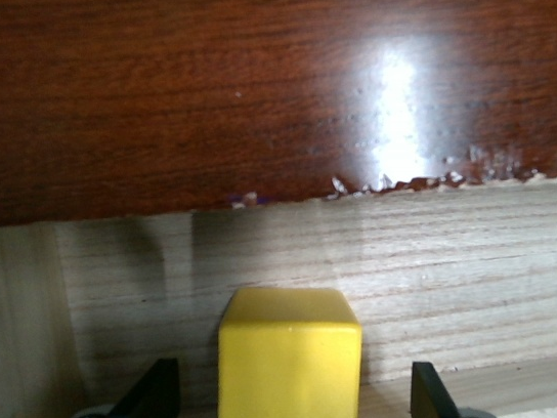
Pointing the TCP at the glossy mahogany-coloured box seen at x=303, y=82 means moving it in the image up.
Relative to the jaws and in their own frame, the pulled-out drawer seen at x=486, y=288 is 0.090 meters right, 0.026 meters up and 0.031 meters forward.
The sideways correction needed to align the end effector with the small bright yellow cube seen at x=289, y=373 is 0.002 meters left.
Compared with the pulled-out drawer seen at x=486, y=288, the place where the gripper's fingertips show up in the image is lower.
